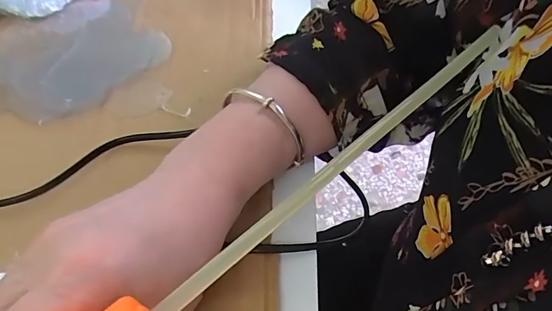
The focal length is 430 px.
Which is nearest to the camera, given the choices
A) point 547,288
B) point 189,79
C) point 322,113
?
point 547,288

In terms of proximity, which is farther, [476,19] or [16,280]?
[476,19]

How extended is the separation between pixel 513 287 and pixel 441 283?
0.07 meters

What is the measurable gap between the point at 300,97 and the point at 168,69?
0.481ft

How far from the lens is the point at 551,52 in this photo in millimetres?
186

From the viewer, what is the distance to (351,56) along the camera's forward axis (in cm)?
27.8

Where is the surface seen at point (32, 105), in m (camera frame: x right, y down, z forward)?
(-0.181, -0.037, 0.351)

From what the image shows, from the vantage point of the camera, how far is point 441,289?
0.26 metres

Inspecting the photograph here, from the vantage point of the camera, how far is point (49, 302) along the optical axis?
0.17 metres

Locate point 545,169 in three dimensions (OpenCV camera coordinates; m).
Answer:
(0.130, 0.007, 0.196)

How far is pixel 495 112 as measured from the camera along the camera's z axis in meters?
0.21

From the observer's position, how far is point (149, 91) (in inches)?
13.84

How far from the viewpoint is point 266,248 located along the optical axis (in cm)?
26.2

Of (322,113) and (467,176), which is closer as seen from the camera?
(467,176)

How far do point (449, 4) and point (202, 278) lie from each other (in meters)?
0.21

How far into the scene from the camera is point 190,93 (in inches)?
13.59

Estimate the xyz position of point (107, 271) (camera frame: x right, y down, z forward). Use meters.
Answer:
(-0.068, 0.048, 0.184)

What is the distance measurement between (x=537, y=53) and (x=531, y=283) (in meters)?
0.11

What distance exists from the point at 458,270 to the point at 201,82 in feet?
0.77

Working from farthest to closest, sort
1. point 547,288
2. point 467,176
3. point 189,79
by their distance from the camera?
1. point 189,79
2. point 467,176
3. point 547,288

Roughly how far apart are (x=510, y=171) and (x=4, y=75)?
1.279ft

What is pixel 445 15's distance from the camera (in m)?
0.25

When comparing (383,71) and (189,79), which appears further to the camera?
(189,79)
